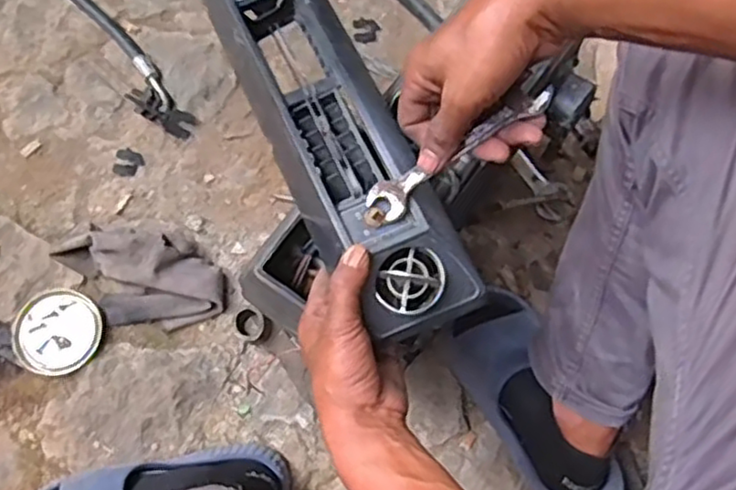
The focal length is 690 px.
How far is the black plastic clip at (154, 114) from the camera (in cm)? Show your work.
Endpoints: (126, 94), (191, 136)
True size ≈ 10.6 cm
Apparent size = √((191 - 126)² + (136 - 94)²) = 77 px
Distance from the camera = focal length × true size / apparent size = 690 × 10.6 / 77 = 95.0 cm
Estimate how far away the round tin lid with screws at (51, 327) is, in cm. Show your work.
Endpoints: (11, 332), (103, 332)
True size ≈ 11.4 cm
Apparent size = 103 - 11 = 92 px
Distance from the camera = focal length × true size / apparent size = 690 × 11.4 / 92 = 85.5 cm
